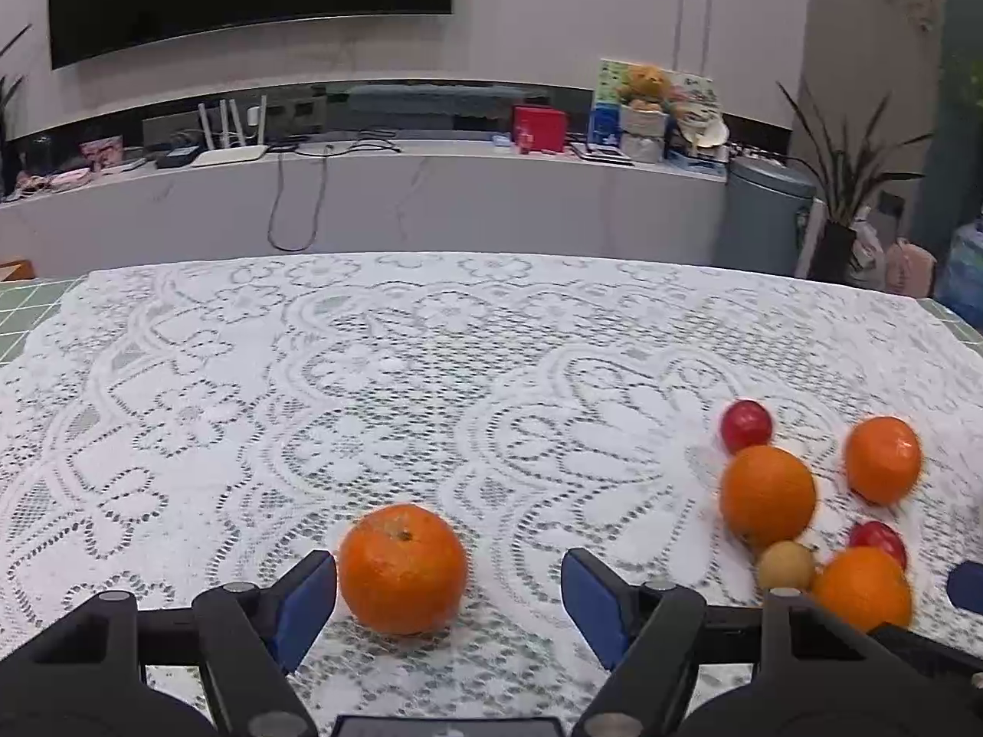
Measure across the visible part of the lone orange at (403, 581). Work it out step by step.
Real size ≈ 4.5 cm
Opposite edges: (400, 503), (406, 635)
Size in the image = √((406 − 400)² + (635 − 503)²) = 132 px
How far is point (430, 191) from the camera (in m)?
1.414
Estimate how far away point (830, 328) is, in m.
0.415
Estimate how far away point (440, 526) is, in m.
0.188
